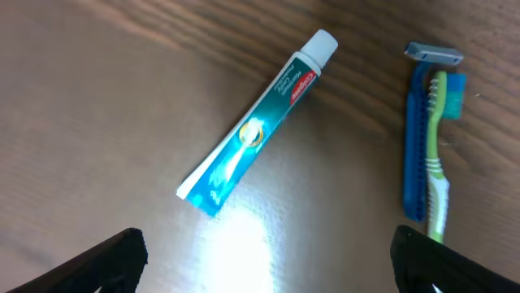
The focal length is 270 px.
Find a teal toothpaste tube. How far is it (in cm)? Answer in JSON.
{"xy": [205, 190], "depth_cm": 18.4}
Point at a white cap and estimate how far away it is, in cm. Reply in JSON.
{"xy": [320, 47], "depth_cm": 15.9}
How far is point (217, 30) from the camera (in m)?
0.184
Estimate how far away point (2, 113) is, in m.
0.199
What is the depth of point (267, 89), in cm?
16.8
